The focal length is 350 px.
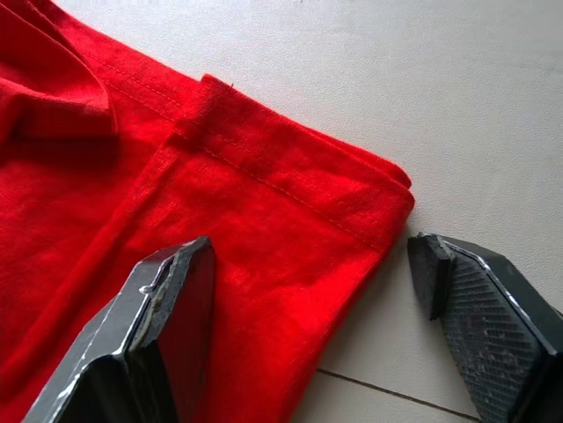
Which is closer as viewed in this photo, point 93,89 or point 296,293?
point 296,293

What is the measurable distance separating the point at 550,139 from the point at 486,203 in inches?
1.30

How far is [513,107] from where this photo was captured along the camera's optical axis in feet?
0.385

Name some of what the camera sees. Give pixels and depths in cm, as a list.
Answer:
- cloth (219, 177): 10.8 cm

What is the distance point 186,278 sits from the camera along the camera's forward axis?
0.073m

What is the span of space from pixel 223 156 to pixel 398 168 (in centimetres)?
5.5

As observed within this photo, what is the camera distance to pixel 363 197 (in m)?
0.101

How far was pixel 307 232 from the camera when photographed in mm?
102

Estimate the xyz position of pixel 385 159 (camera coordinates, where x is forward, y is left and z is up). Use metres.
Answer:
(0.112, -0.034, 0.016)

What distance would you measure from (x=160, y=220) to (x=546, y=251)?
11.4cm

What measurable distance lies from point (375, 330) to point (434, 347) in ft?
0.053

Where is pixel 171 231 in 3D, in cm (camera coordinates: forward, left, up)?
(10.1, 3.2, -0.6)

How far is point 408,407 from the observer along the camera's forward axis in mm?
88

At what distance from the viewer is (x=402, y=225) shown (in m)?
0.099

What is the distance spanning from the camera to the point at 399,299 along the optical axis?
97mm

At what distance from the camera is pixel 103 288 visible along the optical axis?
9.5 cm

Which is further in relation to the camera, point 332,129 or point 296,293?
point 332,129
